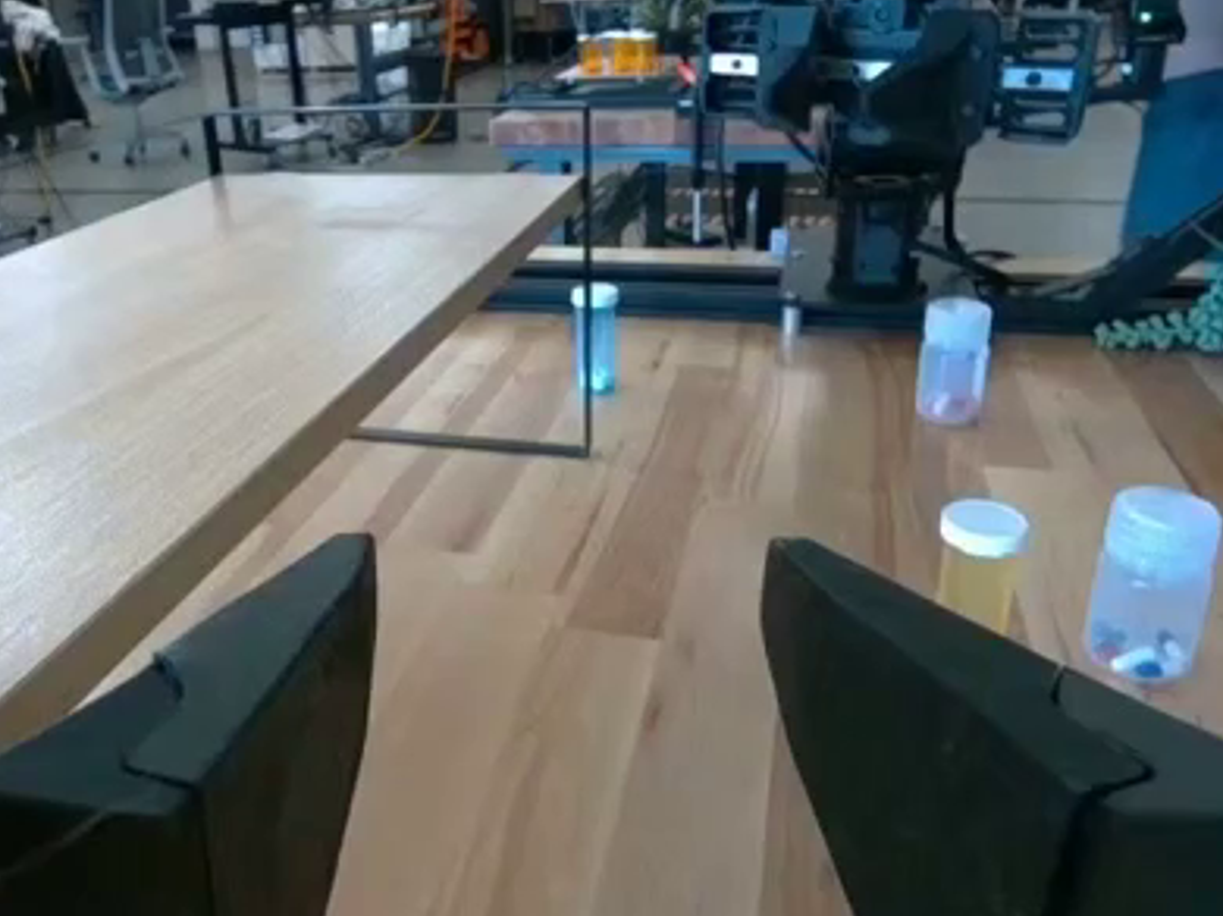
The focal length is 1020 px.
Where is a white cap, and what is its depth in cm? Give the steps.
Position in the image: (986, 528)
Edges: (942, 528), (1027, 528)
Apparent size = 1027 - 942 = 85 px
Real size ≈ 2.7 cm
Depth = focal length × real size / apparent size = 1020 × 2.7 / 85 = 32.4 cm
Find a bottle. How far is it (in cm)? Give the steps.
Position in the image: (1161, 541)
Edges: (1135, 678), (1172, 490)
Apparent size = √((1172 - 1135)² + (678 - 490)²) = 192 px
Real size ≈ 6.8 cm
Depth = focal length × real size / apparent size = 1020 × 6.8 / 192 = 36.1 cm
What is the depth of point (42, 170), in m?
3.97
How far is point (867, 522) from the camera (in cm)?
46.2
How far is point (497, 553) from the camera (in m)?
0.46
